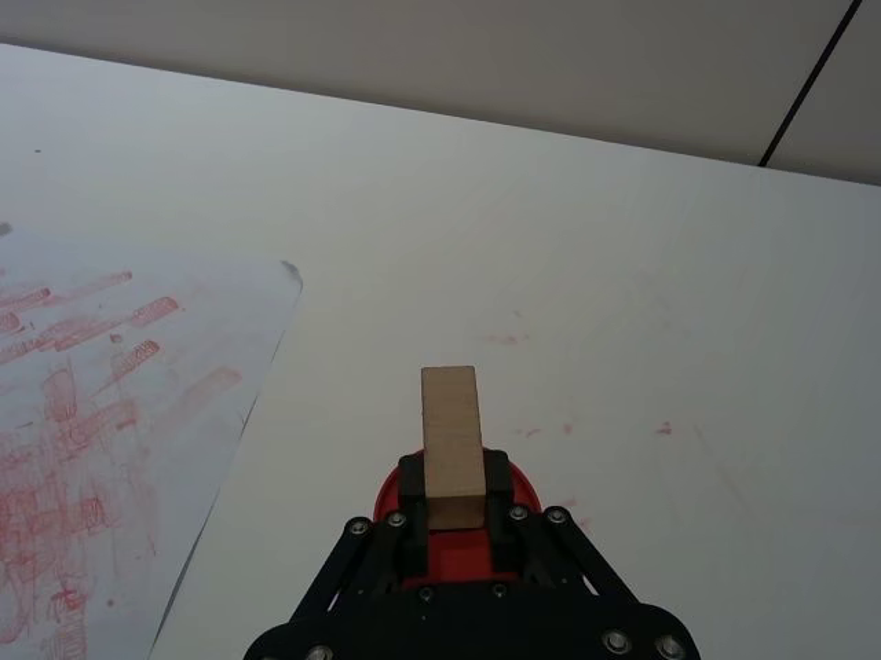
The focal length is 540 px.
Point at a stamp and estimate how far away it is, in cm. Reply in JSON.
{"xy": [453, 443], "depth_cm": 16.2}
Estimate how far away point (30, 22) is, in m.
0.422
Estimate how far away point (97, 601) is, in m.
0.189
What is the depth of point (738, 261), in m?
0.291
